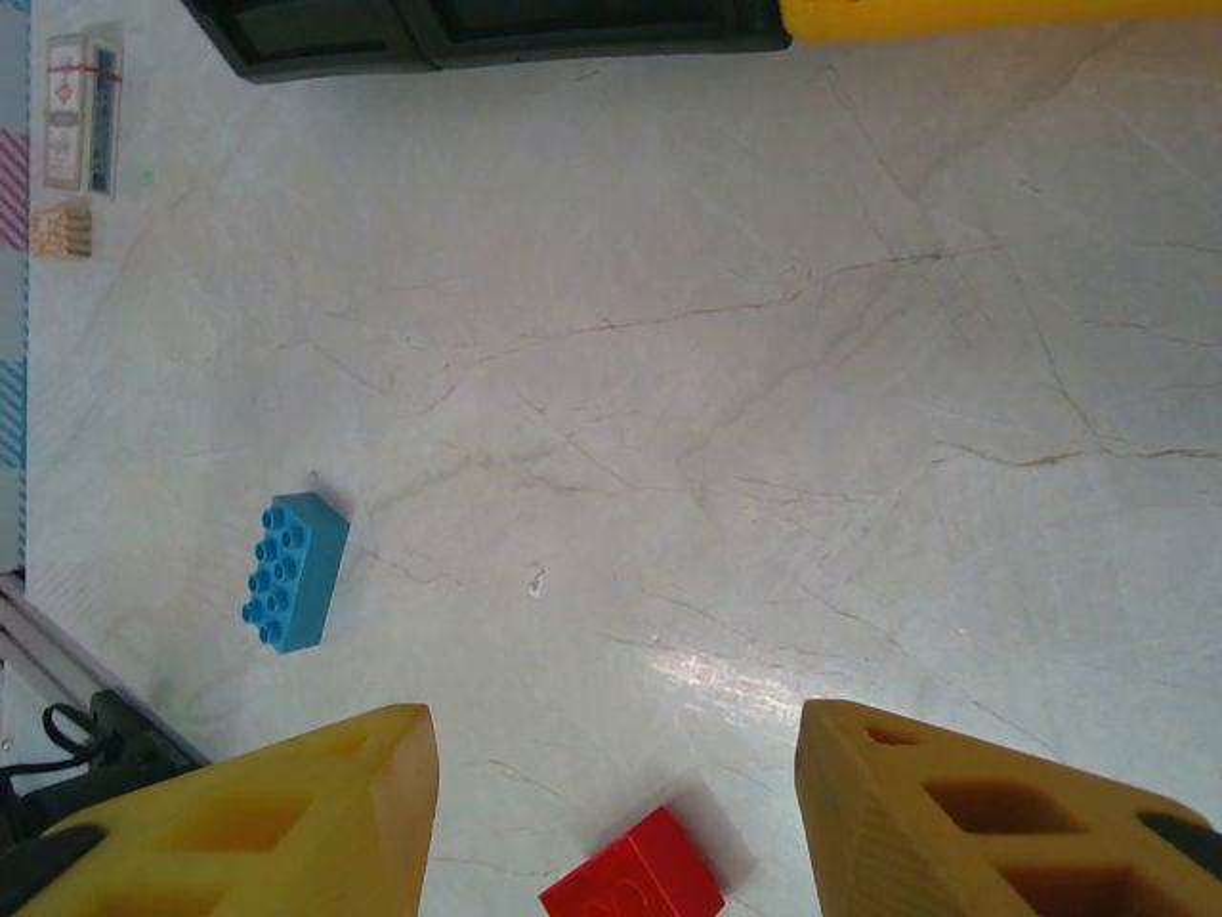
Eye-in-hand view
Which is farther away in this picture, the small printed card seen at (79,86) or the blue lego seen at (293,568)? The small printed card
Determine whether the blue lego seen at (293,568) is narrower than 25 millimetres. No
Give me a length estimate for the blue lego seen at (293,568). 7.1 centimetres
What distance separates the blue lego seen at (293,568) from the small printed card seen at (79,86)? 33.3 centimetres
